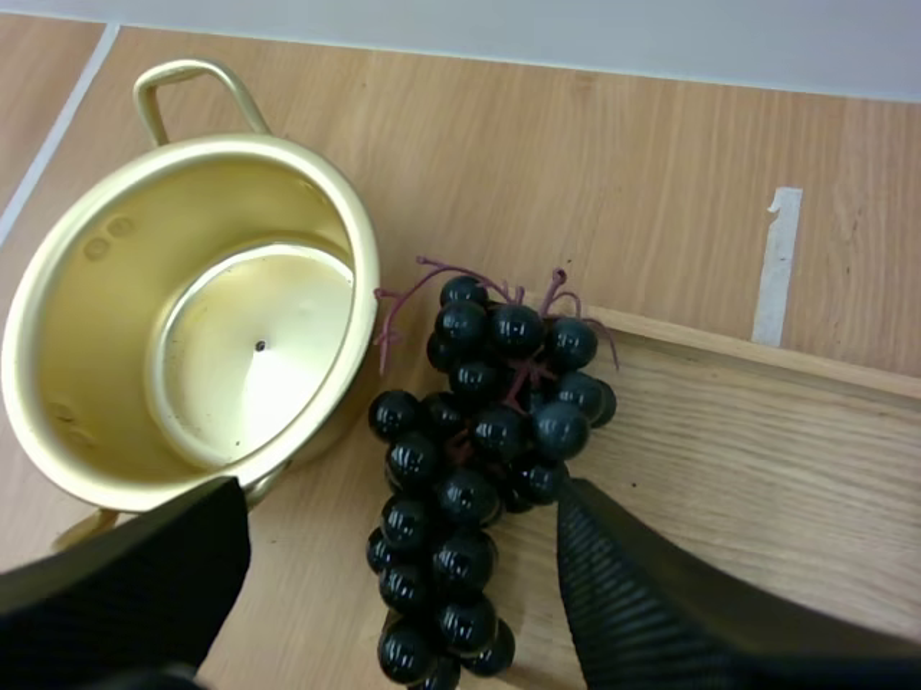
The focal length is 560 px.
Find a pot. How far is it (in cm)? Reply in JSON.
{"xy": [190, 327], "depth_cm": 30.0}
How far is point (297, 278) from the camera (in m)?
0.298
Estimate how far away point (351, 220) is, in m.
0.223
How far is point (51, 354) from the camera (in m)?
0.242
